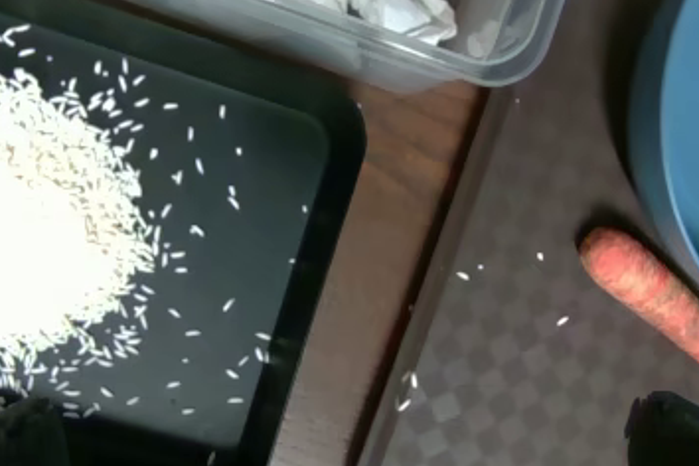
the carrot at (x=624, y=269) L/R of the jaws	right
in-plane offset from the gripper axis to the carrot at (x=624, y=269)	right: 128 millimeters and down: 83 millimeters
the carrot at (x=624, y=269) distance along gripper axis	177 millimeters
